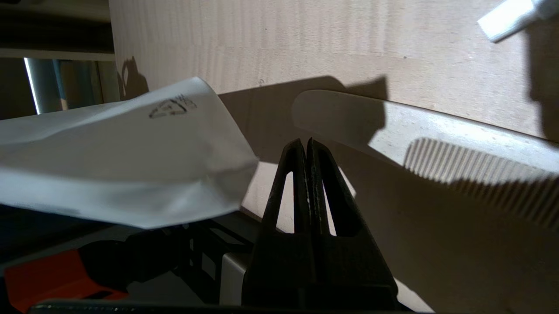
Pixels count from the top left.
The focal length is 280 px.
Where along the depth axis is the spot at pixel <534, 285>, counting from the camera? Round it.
Approximately 0.10 metres
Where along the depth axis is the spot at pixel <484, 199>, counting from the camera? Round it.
Approximately 0.10 metres
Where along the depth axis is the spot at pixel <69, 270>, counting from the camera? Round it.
Approximately 0.42 metres
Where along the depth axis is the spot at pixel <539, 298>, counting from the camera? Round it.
Approximately 0.10 metres
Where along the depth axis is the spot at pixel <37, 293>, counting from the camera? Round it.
Approximately 0.38 metres
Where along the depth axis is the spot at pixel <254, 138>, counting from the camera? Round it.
Approximately 0.19 metres
